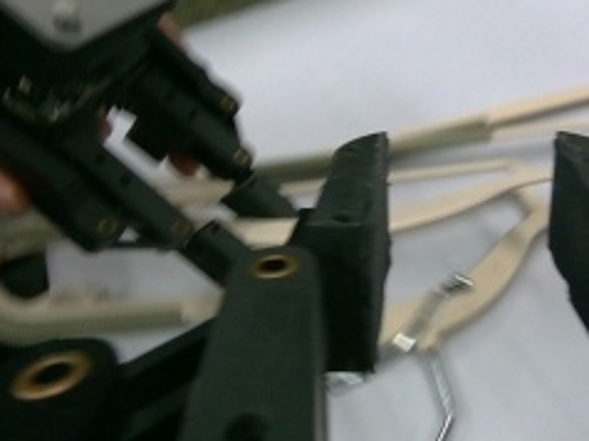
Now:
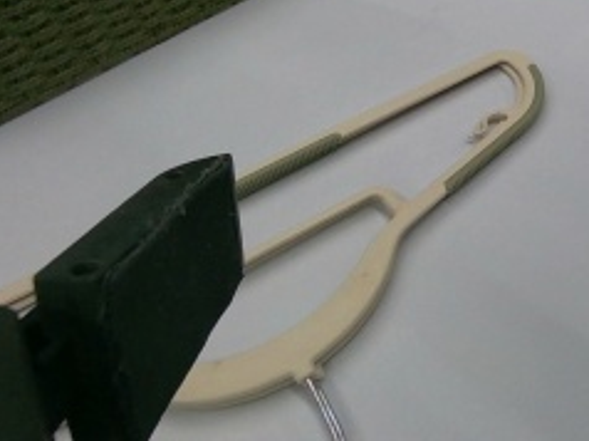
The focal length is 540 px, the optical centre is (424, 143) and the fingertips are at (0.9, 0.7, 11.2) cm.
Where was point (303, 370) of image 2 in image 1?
[427, 340]
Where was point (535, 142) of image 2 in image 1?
out of view
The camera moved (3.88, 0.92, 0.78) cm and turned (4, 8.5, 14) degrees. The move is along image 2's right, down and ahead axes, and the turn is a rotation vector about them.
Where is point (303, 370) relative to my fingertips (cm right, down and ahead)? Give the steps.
Match in image 1: (427, 340)
Lens distortion: small
Without the rotation = (427, 340) rotated by (-4, -8.5, -14) degrees = (400, 387)
Shift in x = 400 - 303 = 97 px
Pixels from centre = 400 - 424 = -24 px
Depth = (focal length * move right - pixels from centre * move ahead) / shift = (540 * 3.88 - (-24) * 0.78) / 97 = (2095.2 - (-18.72)) / 97 = 2113.92 / 97 = 21.8 cm
Right of the camera = (x - centre x) * depth / focal length = (303 - 424) * 21.8 / 540 = -4.9 cm
Down from the camera = (y - centre y) * depth / focal length = (370 - 143) * 21.8 / 540 = 9.2 cm
Offset = (right, down, depth) - fingertips = (-4.9, 9.2, 21.8) - (0.9, 0.7, 11.2) = (-5.8, 8.5, 10.6) cm
Between the fingers? no
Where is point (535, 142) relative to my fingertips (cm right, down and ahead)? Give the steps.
Match in image 1: out of view, so can't triangulate
Estimated depth ~ 30.6 cm
Right of the camera = (x - centre x) * depth / focal length = (535 - 424) * 30.6 / 540 = 6.3 cm
Down from the camera = (y - centre y) * depth / focal length = (142 - 143) * 30.6 / 540 = -0.1 cm
Offset = (right, down, depth) - fingertips = (6.3, -0.1, 30.6) - (0.9, 0.7, 11.2) = (5.4, -0.8, 19.4) cm
Between the fingers? no
